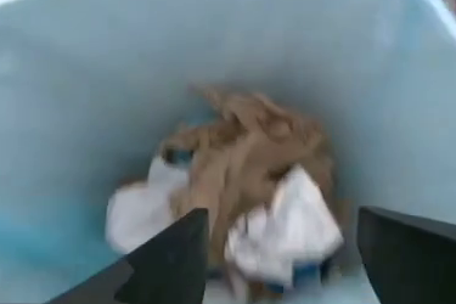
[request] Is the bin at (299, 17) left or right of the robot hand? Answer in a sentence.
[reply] It's right for the bin at (299, 17).
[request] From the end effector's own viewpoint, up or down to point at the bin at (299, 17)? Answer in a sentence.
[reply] Move up in the image.
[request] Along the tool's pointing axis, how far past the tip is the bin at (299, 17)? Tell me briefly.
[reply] Approx. 14.3 cm.
